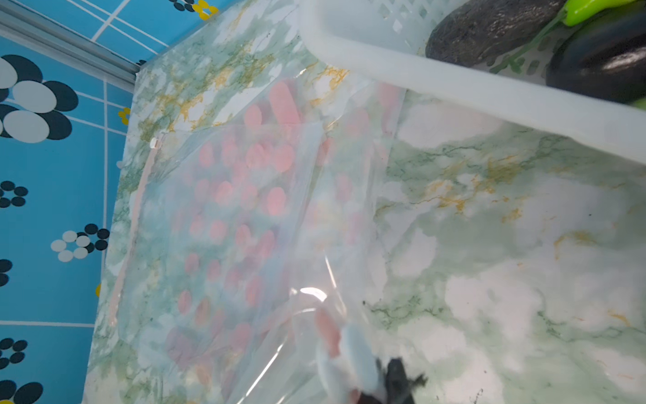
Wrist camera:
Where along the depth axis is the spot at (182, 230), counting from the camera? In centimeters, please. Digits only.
41.0
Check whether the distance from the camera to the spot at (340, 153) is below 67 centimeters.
Yes.
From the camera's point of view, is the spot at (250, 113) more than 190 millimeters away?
Yes.
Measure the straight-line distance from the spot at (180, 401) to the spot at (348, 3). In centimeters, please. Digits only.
37.9
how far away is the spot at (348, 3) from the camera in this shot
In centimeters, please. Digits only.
17.3
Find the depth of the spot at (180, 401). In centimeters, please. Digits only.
34.4
